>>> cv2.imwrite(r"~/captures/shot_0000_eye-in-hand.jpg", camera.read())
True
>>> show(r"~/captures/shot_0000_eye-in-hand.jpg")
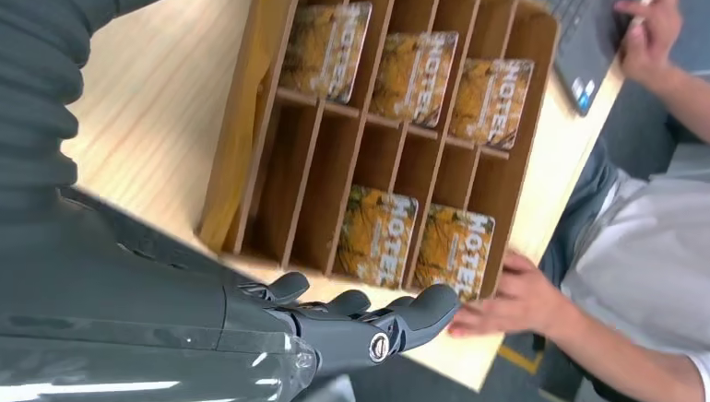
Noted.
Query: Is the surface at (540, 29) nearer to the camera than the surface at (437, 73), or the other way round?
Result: the surface at (437, 73)
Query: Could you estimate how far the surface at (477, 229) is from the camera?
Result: 23.7 cm
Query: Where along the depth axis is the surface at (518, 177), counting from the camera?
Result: 24.8 cm
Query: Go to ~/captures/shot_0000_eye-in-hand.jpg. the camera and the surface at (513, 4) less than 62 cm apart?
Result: yes
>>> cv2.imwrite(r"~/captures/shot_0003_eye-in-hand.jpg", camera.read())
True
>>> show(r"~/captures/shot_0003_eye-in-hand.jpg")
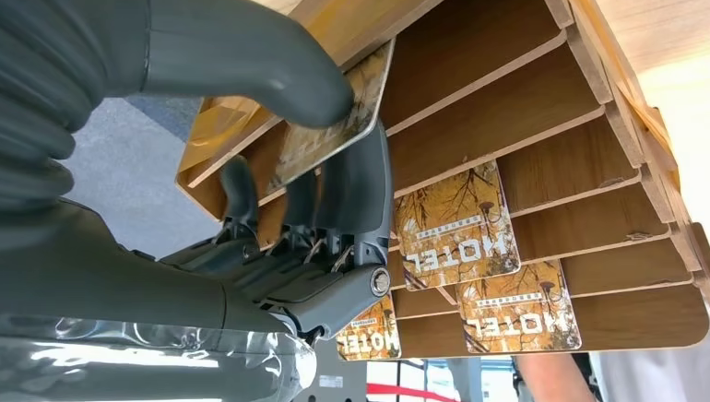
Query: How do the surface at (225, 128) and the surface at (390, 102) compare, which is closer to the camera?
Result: the surface at (390, 102)
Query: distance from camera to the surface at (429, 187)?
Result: 17.0 cm
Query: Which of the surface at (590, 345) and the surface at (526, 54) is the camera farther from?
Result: the surface at (590, 345)
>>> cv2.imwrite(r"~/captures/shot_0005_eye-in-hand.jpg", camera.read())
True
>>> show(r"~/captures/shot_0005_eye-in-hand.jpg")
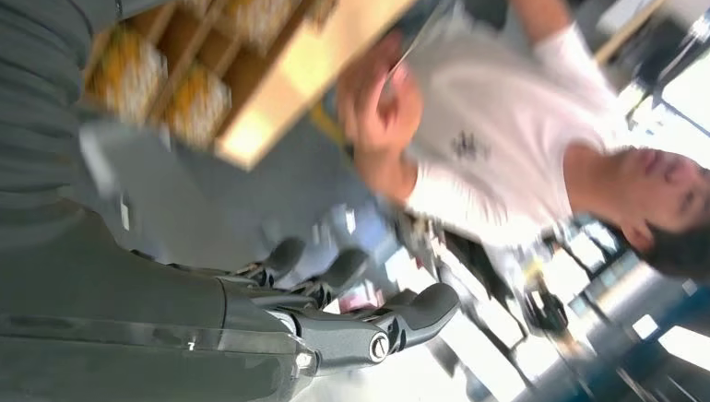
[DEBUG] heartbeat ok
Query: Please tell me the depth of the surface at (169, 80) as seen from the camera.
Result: 27.3 cm
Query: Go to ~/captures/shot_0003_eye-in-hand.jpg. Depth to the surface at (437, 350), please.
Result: 22.3 cm
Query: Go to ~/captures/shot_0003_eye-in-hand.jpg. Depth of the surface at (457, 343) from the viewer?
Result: 21.6 cm
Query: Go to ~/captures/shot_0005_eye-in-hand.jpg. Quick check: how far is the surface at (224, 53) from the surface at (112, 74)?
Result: 7.4 cm
